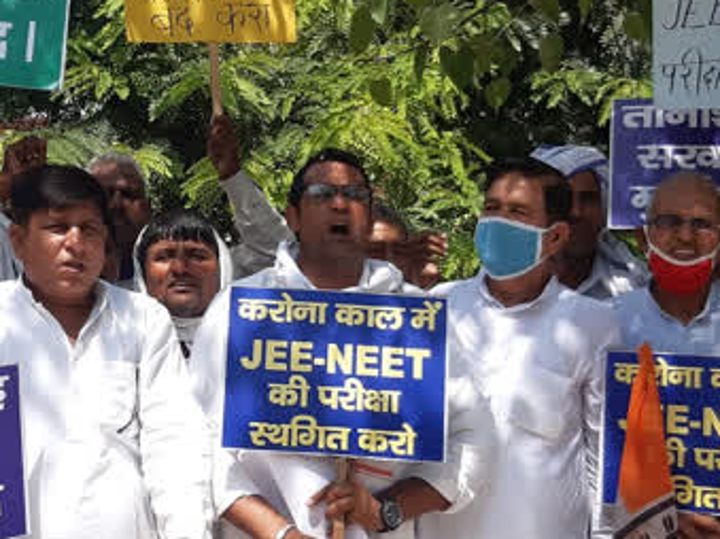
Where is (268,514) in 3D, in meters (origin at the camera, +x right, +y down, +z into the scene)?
(-0.23, 0.63, 4.23)

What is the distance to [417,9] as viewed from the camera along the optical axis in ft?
16.6

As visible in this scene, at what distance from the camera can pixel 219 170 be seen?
5672 mm

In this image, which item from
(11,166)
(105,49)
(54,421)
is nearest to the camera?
(54,421)

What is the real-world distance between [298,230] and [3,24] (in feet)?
3.88

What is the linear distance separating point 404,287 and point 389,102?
4.46ft

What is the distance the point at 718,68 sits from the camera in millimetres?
4985

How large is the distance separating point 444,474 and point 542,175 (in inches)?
36.2

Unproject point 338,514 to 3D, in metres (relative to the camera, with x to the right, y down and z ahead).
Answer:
(-0.05, 0.62, 4.22)

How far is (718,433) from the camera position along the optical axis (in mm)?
4546

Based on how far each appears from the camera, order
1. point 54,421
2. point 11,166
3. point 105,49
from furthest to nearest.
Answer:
1. point 105,49
2. point 11,166
3. point 54,421

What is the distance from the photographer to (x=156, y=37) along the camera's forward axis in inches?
217

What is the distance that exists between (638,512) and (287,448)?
98 cm

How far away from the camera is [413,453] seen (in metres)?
4.19

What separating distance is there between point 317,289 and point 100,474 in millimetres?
751

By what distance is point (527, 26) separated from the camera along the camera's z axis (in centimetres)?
1091

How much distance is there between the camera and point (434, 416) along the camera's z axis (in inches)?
165

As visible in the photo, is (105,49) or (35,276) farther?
(105,49)

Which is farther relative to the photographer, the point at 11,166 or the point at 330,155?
the point at 11,166

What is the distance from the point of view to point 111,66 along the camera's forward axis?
11206 mm

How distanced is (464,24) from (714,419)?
8.60 feet

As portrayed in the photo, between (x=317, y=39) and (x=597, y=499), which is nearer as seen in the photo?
(x=597, y=499)

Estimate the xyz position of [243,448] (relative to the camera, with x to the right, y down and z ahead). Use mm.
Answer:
(-301, 463, 4258)
